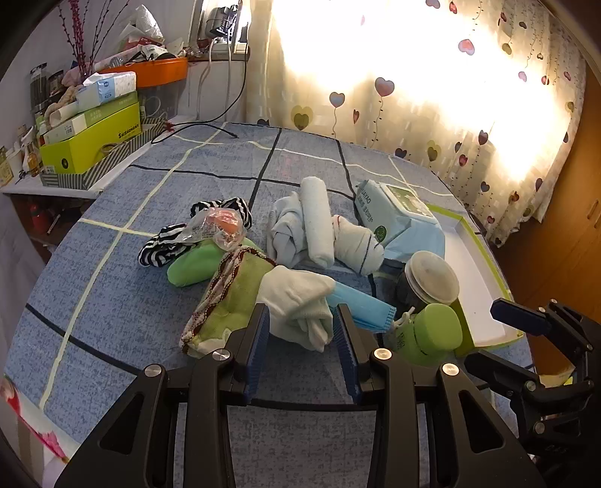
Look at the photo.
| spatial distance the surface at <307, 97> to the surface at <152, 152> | 42.8 cm |
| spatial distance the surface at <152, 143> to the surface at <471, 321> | 72.5 cm |
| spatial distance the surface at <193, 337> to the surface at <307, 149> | 48.1 cm |
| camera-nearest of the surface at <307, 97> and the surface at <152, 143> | The surface at <152, 143> |
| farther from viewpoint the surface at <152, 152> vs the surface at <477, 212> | The surface at <477, 212> |
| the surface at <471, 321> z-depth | 24.8 cm |
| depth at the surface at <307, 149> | 50.9 cm |
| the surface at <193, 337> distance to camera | 15.2 cm |
